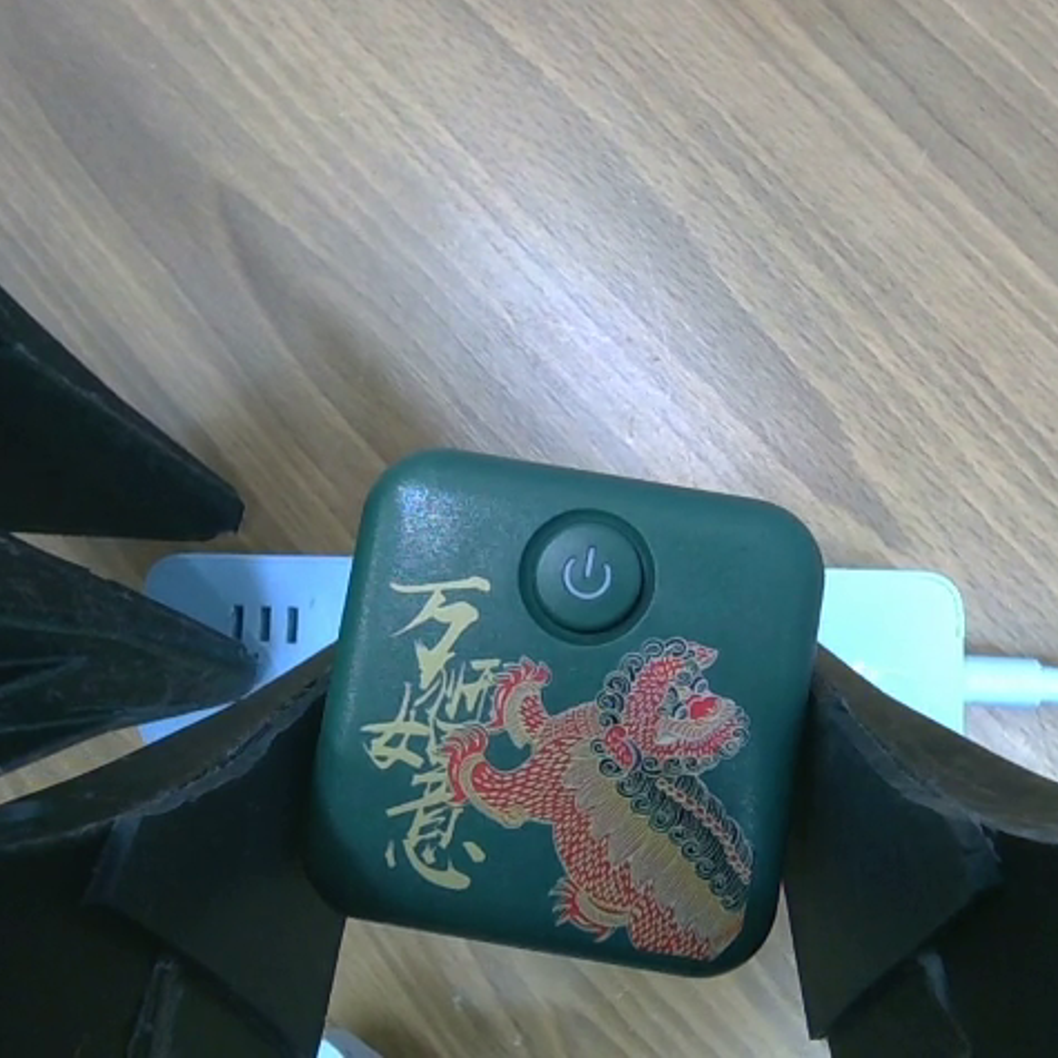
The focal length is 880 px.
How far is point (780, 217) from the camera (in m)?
0.21
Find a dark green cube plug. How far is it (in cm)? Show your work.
Location: (578, 700)
Edge pixels: (527, 947), (605, 477)
Size in the image = √((605 - 527)² + (947 - 477)²) = 476 px
Physical size ≈ 5.5 cm
Depth = focal length × physical size / size in the image = 880 × 5.5 / 476 = 10.2 cm
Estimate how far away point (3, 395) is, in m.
0.17
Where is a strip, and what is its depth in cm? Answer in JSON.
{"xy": [887, 633], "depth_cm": 16.6}
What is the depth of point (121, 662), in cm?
15.7
